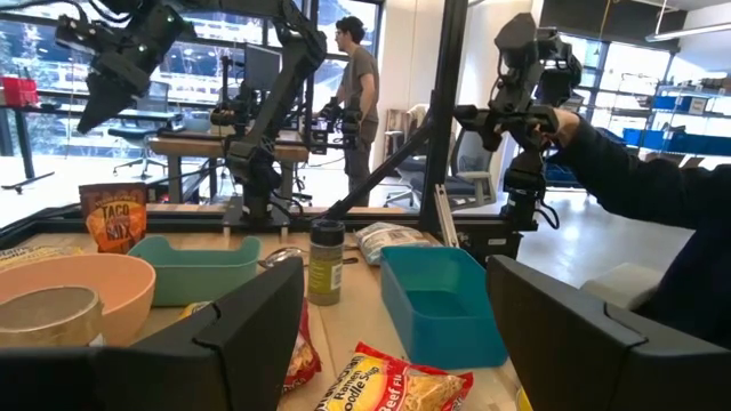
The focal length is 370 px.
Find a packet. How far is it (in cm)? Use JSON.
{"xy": [382, 384], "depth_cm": 29.8}
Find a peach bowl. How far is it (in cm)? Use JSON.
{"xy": [118, 274], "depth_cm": 40.0}
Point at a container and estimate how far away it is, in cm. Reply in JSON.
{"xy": [432, 277], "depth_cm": 54.2}
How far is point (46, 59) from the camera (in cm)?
344.9
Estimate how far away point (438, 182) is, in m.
0.781
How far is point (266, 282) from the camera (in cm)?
8.5
